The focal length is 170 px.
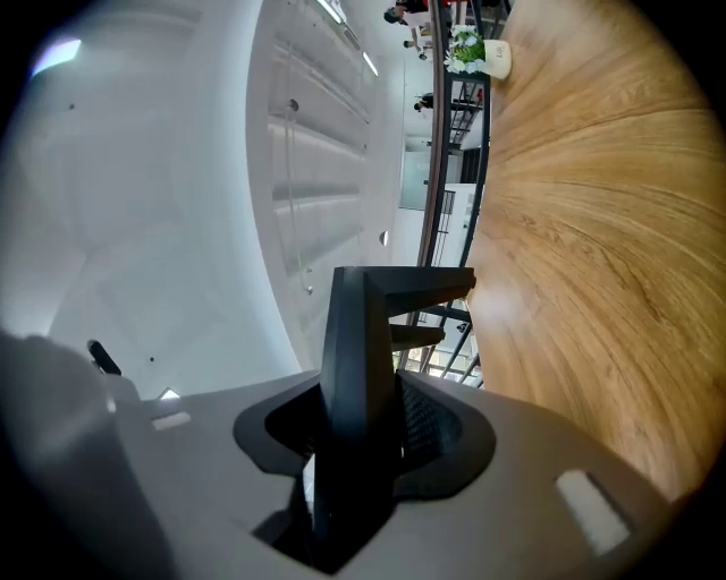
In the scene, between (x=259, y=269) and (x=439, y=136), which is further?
(x=259, y=269)

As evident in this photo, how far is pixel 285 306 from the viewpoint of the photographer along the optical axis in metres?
1.638

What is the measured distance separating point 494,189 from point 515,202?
0.189 meters

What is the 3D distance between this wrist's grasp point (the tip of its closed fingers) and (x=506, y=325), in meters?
0.369

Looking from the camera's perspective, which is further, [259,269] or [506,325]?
[259,269]

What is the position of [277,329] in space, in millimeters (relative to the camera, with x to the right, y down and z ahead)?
(-1004, 457, 1807)

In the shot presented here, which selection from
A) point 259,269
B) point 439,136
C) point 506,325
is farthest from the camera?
point 259,269

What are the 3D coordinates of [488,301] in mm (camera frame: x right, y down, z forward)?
(347, 36, 421)

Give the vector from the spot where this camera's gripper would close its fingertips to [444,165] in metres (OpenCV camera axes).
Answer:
(0.358, -0.603, 0.519)

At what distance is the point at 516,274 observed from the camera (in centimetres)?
29.4

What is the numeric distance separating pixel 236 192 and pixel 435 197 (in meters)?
1.417

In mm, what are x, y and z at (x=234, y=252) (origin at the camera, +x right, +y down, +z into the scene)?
(-1302, -371, 1443)

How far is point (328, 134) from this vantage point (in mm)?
3250

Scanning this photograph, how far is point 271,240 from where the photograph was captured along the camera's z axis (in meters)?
1.300

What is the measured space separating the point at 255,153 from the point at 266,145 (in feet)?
0.397

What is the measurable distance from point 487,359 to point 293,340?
1939 millimetres

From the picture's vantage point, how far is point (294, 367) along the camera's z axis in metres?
2.223

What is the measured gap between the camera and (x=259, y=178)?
3.329 ft

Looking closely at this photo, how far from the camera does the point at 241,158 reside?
2.900ft

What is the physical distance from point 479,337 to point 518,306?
197mm

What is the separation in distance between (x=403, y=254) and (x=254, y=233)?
240.34 inches

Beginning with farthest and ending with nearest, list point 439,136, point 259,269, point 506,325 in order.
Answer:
point 259,269
point 439,136
point 506,325

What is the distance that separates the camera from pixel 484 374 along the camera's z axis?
34.3 cm

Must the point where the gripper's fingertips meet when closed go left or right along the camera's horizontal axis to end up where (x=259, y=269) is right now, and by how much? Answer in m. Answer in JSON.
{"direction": "left", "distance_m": 0.937}

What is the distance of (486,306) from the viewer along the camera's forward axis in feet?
1.412
